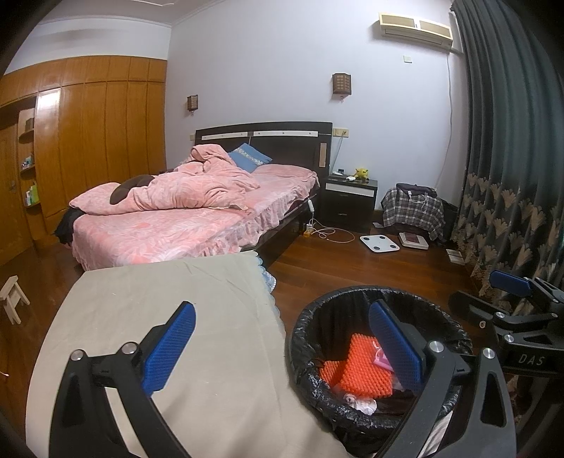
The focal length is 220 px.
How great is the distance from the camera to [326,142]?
6.749 feet

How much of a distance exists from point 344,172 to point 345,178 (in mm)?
230

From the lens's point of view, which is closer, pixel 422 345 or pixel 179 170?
pixel 422 345

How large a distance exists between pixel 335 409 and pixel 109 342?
412mm

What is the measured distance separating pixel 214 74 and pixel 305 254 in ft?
8.97

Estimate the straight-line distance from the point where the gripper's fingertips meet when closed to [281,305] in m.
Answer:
1.05

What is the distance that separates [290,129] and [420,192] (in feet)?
4.96

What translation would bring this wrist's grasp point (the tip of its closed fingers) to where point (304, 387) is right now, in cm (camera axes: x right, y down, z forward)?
(3.0, 16.0, 10.7)

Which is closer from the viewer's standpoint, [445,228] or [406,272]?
[406,272]

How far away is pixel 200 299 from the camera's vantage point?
433mm

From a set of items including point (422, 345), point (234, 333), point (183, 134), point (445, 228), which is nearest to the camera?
point (422, 345)

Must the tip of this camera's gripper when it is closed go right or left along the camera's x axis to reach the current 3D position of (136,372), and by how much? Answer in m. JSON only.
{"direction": "left", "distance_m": 0.054}

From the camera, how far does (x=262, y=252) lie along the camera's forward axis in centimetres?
127.1

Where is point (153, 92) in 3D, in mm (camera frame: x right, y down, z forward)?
(-2102, -2416, 2441)

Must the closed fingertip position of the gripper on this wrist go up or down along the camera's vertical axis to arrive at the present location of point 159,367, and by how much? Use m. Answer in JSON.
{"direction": "down", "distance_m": 0.019}

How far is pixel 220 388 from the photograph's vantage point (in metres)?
0.26

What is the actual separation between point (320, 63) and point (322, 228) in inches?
72.30

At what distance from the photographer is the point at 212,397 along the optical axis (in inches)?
9.38

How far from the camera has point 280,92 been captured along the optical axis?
206.2 centimetres

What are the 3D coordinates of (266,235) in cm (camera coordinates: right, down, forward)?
(-9.6, -3.1, 131.7)

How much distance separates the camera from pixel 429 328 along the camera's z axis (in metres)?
0.36

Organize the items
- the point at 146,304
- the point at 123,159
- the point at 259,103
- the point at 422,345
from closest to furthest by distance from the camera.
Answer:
the point at 422,345
the point at 146,304
the point at 259,103
the point at 123,159

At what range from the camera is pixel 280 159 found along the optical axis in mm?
2312

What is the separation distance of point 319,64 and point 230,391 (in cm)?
264.9

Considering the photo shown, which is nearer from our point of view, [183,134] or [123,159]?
[123,159]

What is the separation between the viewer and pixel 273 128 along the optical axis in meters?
2.24

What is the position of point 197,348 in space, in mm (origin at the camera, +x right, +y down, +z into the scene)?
(-146, 186, 318)
